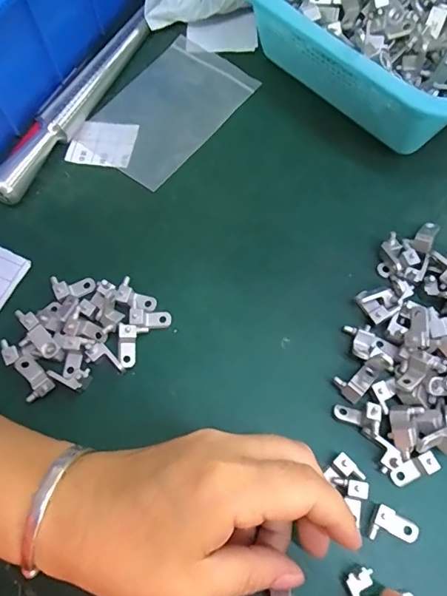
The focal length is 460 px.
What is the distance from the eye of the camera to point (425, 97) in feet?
0.849

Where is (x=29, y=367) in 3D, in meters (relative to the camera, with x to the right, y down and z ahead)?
(-0.110, 0.040, 0.263)

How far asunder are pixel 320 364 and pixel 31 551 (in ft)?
0.555

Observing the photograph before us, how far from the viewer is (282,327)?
0.276 meters

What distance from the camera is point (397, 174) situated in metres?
0.320

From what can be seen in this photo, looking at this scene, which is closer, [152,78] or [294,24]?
[294,24]

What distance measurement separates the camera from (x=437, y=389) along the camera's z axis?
246 millimetres

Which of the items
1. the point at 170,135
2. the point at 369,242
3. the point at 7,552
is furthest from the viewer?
the point at 170,135

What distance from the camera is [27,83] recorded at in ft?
1.266

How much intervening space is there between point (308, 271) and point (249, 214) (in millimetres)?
56

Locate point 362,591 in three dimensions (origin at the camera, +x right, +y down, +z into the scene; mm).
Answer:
(65, 138, 216)

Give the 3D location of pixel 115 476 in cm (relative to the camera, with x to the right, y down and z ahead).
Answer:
(-4.4, 7.3, 18.9)

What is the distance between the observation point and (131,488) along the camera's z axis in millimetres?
181

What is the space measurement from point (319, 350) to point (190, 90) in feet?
0.694

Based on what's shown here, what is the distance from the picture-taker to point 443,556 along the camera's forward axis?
0.750 feet

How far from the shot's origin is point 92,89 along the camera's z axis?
0.334 metres

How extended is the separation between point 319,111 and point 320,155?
0.039 m

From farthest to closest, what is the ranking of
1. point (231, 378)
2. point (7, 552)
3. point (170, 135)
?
point (170, 135)
point (231, 378)
point (7, 552)

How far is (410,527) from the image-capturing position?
232 millimetres

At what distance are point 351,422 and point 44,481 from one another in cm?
15.6

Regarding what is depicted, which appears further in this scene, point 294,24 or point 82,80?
point 82,80

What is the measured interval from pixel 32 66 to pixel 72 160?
4.65 inches

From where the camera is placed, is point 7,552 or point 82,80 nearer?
point 7,552
